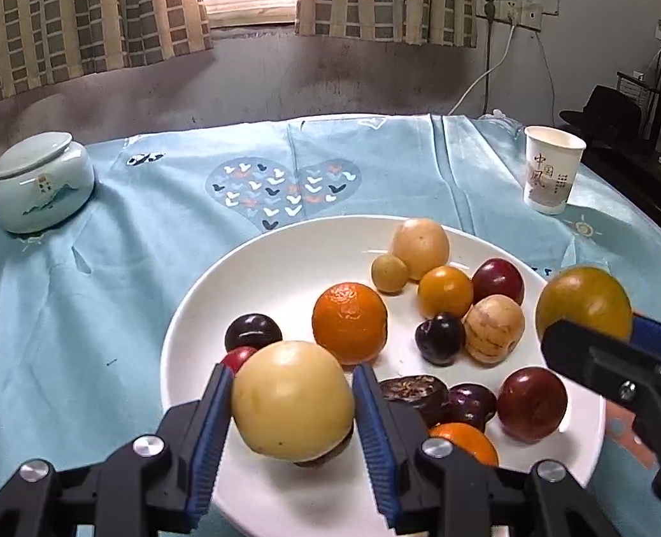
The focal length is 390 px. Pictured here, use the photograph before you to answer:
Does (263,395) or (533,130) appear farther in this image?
(533,130)

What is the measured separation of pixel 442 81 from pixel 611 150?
0.573 metres

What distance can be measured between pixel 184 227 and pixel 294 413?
0.288 meters

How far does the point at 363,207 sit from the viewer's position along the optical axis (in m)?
0.382

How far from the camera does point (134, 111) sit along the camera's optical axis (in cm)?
90.1

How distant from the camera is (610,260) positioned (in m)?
0.315

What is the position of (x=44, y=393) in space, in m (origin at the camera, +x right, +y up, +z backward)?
(-0.183, -0.082, -0.194)

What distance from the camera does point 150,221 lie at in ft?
1.137

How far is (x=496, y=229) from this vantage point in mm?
350

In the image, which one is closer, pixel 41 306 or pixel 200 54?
pixel 41 306

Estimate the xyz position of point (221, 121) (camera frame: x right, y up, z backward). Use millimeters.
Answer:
(-287, 400, -979)

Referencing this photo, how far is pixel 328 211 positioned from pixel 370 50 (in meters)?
0.774

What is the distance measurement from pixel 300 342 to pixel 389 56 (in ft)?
3.405

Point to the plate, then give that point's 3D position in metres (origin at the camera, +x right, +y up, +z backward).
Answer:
(228, 277), at (-0.067, -0.006, -0.251)

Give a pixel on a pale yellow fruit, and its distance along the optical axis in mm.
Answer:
(293, 398), 101 mm

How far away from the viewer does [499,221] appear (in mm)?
360

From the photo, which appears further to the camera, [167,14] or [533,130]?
[167,14]

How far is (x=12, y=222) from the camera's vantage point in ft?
1.052

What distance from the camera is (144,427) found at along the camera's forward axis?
0.189 metres
